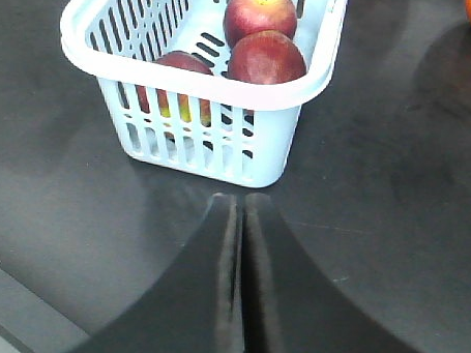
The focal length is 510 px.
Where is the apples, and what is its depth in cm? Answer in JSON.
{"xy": [261, 13], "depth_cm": 51.7}
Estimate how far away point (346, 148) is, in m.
0.49
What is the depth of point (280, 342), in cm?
6.4
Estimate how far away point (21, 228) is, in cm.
41.9
